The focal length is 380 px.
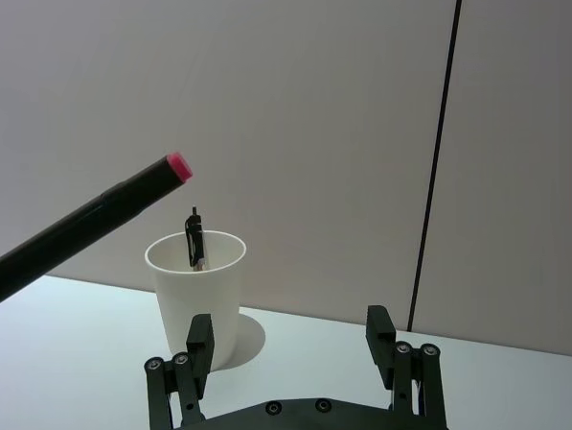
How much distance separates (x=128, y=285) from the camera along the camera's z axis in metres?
0.490

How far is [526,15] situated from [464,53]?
0.047 meters

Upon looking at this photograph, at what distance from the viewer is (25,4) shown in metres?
0.383

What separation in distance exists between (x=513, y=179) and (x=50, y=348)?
473 millimetres

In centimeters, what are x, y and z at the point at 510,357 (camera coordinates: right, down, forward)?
(22.0, 14.0, 37.2)

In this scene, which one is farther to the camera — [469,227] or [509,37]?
[469,227]

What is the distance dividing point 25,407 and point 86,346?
75 millimetres

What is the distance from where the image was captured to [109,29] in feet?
1.220

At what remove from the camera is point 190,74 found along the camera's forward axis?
0.369 meters

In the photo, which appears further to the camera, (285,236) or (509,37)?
(285,236)

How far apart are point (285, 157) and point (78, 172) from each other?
0.848 feet

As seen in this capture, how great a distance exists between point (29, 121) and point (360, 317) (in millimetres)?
447

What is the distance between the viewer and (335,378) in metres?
0.349

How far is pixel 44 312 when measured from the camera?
436 mm

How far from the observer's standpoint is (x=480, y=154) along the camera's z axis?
32.9 cm

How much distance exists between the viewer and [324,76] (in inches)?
13.34

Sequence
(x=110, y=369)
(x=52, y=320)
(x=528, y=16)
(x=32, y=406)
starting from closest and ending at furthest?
(x=528, y=16), (x=32, y=406), (x=110, y=369), (x=52, y=320)

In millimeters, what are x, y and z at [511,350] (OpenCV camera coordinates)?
(226, 136, 380)

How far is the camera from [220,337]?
339mm

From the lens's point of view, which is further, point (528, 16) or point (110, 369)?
point (110, 369)

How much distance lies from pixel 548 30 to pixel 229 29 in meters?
0.260

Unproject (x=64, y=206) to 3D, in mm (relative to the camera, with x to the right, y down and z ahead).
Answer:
(-280, -10, 471)

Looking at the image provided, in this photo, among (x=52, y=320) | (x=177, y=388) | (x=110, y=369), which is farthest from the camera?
(x=52, y=320)
